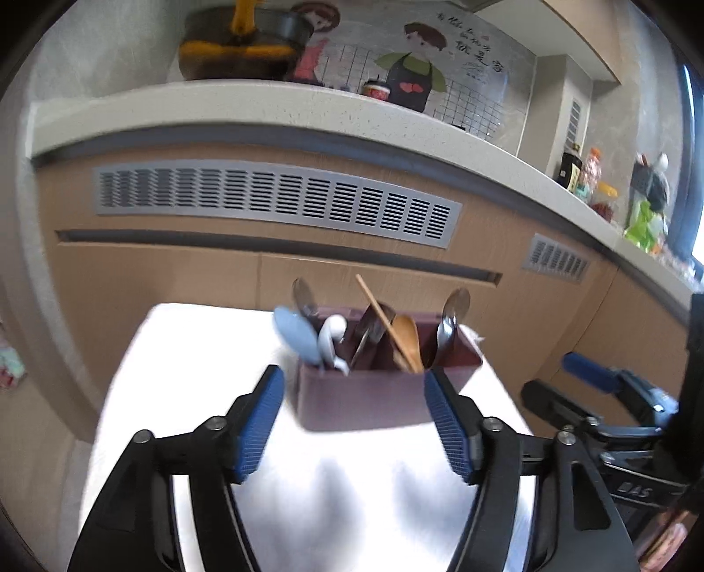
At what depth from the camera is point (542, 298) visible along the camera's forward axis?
0.538 meters

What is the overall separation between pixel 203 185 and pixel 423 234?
1.082 feet

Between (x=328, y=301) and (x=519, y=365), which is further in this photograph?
(x=519, y=365)

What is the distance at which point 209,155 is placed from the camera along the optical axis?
0.928 ft

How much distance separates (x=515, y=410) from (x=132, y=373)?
1.757ft

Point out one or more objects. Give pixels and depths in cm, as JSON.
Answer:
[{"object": "white ball-ended utensil", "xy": [330, 337], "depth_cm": 24.9}, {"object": "pale countertop", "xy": [264, 101], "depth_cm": 24.3}, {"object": "light blue spoon", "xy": [297, 337], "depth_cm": 21.4}, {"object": "wooden spoon", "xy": [407, 337], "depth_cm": 28.5}, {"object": "white cloth", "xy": [335, 493], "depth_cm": 20.8}, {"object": "dark maroon utensil holder", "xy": [379, 396], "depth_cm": 23.9}]

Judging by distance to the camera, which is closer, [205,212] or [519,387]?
[205,212]

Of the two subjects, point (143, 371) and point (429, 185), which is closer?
point (143, 371)

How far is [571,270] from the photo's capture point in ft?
1.678

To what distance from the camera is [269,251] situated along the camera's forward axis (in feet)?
1.264

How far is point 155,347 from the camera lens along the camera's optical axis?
0.286 metres

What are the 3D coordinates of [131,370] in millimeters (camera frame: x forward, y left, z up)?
(242, 274, -90)

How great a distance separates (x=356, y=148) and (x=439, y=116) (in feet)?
2.322

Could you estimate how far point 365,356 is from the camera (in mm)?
292

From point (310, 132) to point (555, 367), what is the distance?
907 mm

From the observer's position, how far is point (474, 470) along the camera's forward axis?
6.4 cm

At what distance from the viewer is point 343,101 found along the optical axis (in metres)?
0.259

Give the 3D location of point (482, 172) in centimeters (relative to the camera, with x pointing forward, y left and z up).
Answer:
(33.3, -18.9, 18.3)
